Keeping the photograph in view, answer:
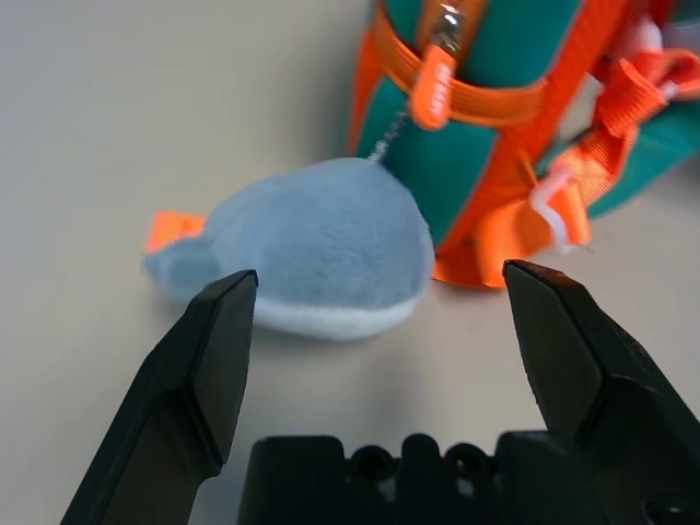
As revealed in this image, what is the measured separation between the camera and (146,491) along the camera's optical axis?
0.225 ft

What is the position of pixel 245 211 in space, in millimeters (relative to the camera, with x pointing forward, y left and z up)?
(159, 39, 20)

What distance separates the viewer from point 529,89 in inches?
5.83

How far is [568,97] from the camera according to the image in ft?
0.517

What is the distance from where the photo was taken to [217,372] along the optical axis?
0.090m

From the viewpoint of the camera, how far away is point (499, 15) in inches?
5.39

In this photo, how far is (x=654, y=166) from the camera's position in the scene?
0.196 m

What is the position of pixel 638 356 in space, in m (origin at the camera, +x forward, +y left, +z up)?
(0.085, -0.057, -0.018)

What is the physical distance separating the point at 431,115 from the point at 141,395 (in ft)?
0.383

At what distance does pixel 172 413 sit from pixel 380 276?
9.2cm

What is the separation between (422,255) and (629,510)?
104 millimetres

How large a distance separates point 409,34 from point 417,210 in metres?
0.064

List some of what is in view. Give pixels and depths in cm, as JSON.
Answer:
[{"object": "grey plush toy", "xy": [313, 245], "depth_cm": 15.0}]

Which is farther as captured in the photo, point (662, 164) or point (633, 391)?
point (662, 164)

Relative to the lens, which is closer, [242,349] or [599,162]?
[242,349]

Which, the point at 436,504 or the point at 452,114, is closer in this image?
the point at 436,504

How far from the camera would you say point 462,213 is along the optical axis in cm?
18.6

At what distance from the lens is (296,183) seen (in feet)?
0.521
